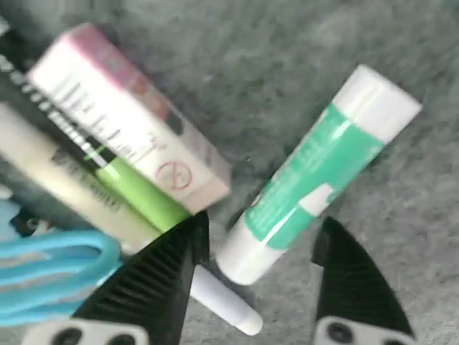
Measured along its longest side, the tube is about 8.2 centimetres.
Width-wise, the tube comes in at 1.9 centimetres.
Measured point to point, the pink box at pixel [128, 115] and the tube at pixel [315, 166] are 5.5 centimetres apart.
